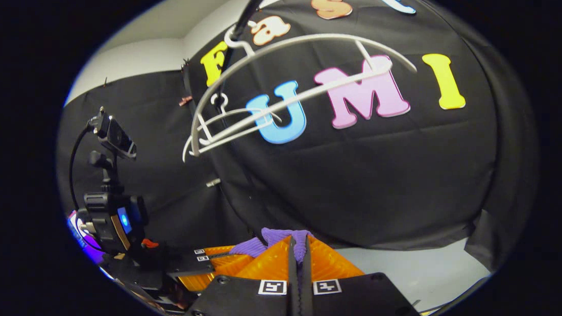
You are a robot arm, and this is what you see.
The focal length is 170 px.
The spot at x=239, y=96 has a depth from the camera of 846 millimeters.
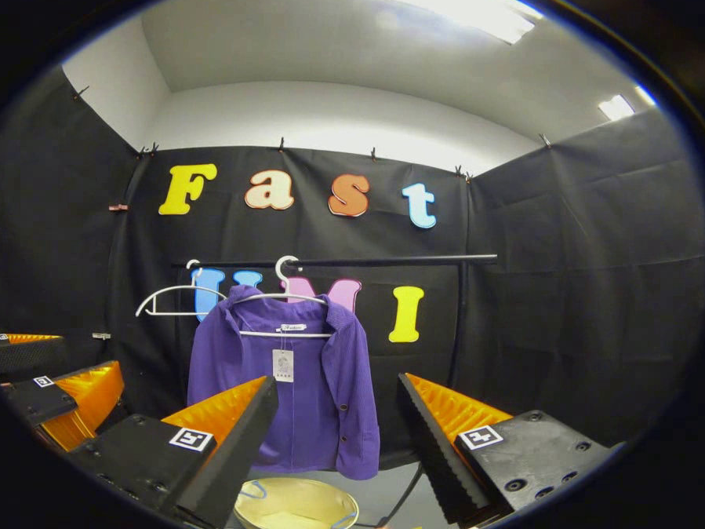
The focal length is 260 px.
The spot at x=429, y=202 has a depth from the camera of 1286 millimeters.
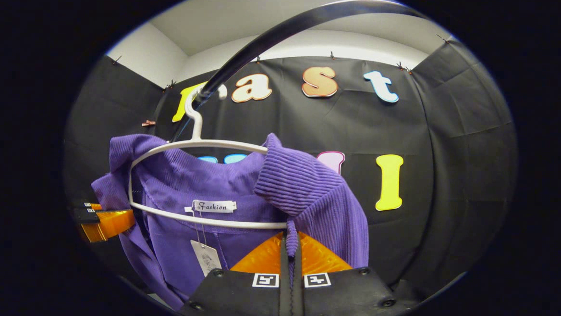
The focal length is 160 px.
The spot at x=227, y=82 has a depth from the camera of 824 millimeters.
